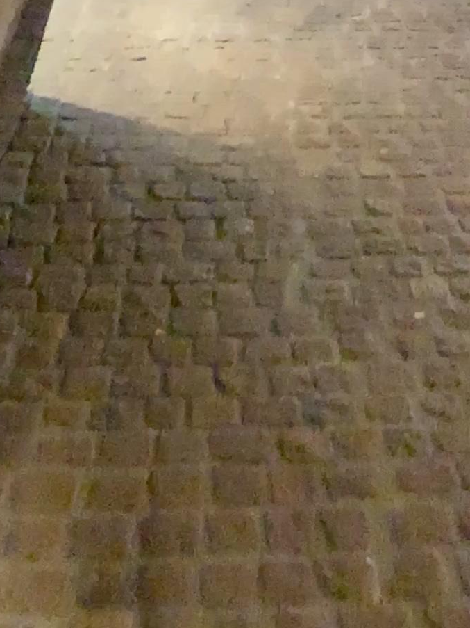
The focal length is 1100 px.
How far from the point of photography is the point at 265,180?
9.74 ft

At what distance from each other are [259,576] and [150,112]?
6.37 feet

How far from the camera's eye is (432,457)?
200 cm

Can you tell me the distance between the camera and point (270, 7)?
14.0 feet

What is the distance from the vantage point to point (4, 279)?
2499 mm

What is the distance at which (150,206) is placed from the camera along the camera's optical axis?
9.24ft

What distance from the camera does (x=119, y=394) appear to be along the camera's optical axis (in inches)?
84.5

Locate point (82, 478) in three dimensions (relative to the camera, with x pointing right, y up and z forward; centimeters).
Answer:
(-26, -28, 193)

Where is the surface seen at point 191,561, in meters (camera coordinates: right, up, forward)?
(-0.07, -0.39, 1.77)

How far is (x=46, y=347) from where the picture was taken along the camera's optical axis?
2278mm

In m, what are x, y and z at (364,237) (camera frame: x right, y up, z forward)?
(0.32, 0.19, 2.69)

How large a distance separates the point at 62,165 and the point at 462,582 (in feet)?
5.71

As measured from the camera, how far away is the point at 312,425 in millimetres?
2072

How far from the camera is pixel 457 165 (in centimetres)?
308
